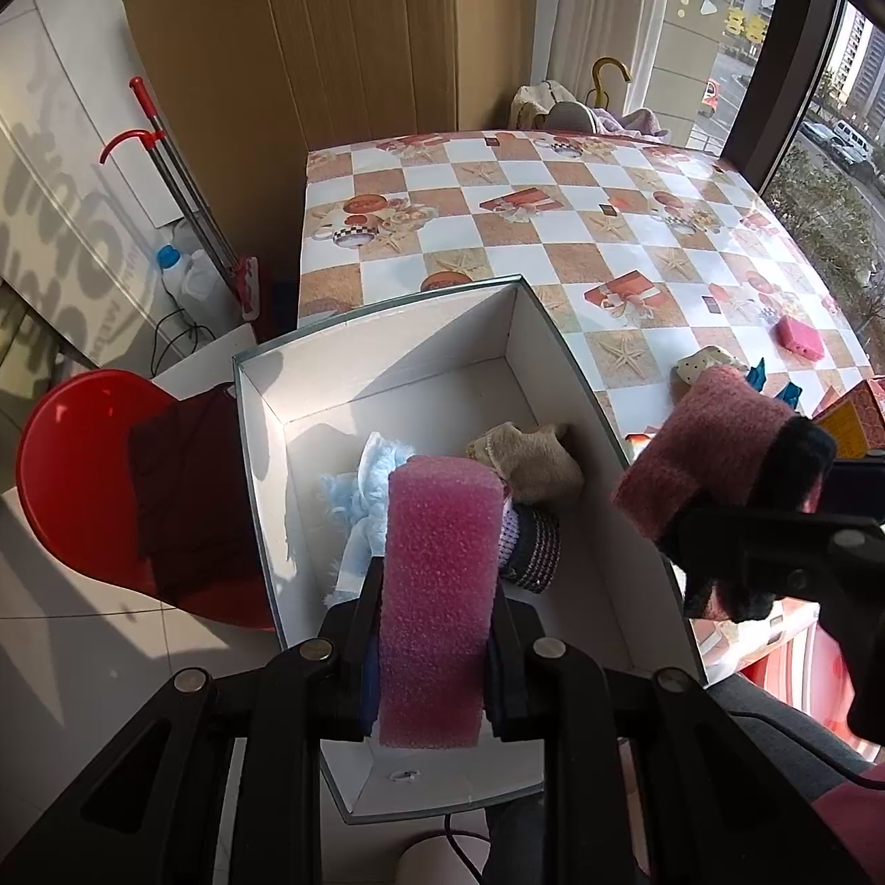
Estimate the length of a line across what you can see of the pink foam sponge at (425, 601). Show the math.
Real size: about 2.3 cm
Endpoints: (381, 599), (491, 606)
Size in pixels = sqrt((491 - 381)^2 + (606 - 599)^2) = 110 px
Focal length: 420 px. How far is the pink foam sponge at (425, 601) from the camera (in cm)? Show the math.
Depth = focal length * real size / size in pixels = 420 * 2.3 / 110 = 8.8 cm
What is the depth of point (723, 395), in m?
0.095
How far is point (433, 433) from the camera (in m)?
0.330
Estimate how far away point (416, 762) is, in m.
0.227
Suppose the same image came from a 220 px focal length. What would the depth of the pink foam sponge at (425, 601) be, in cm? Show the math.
Depth = focal length * real size / size in pixels = 220 * 2.3 / 110 = 4.6 cm
